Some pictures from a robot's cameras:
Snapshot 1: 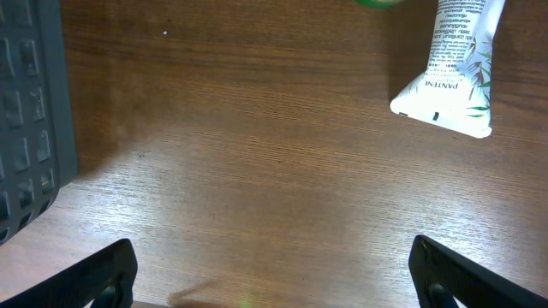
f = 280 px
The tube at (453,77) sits 18 cm from the gripper's fingertips.
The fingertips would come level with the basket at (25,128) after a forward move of 13 cm.
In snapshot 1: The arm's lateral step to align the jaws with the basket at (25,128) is 20 cm to the left.
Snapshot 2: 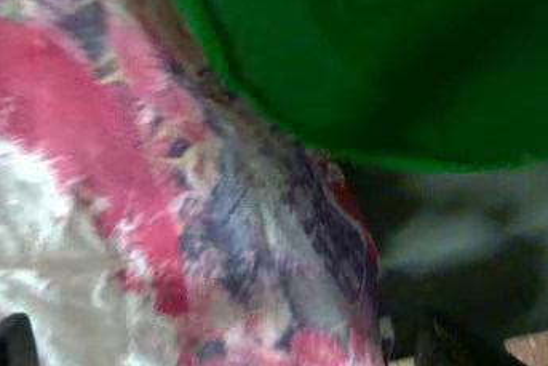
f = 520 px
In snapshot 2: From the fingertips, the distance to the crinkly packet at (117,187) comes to 3 cm.
